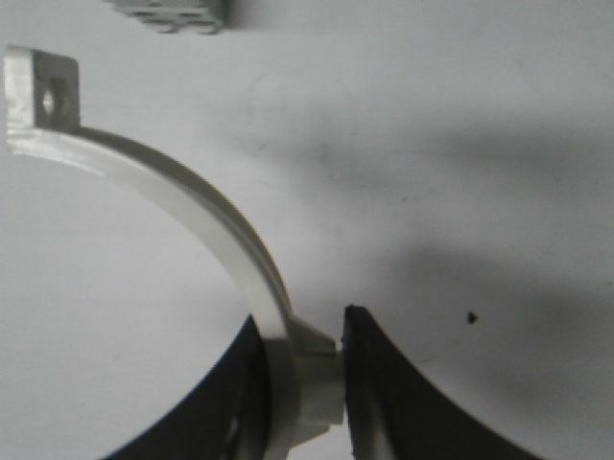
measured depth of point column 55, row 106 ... 103 mm
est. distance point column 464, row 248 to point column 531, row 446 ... 96 mm
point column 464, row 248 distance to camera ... 207 mm
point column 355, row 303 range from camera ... 212 mm
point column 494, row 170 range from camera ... 202 mm
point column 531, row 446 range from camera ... 215 mm
